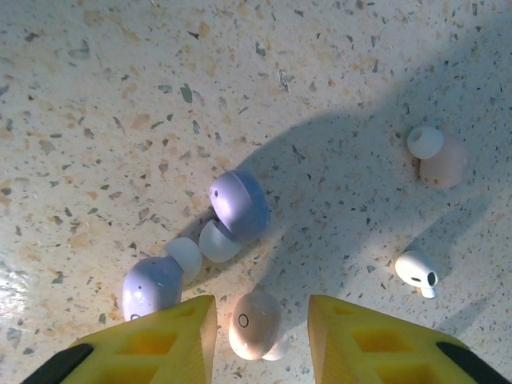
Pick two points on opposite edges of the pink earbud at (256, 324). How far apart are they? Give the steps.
Physical size ~ 1.7 cm
Edges: (230, 324), (282, 324)
Size in pixels = 282 - 230 = 52 px
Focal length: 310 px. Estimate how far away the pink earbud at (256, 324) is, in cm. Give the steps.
Distance from the camera = focal length * physical size / size in pixels = 310 * 1.7 / 52 = 10.1 cm
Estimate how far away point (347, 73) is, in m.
0.107
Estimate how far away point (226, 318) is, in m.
0.106
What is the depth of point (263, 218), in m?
0.090
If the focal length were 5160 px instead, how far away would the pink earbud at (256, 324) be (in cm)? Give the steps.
Distance from the camera = focal length * physical size / size in pixels = 5160 * 1.7 / 52 = 168.7 cm
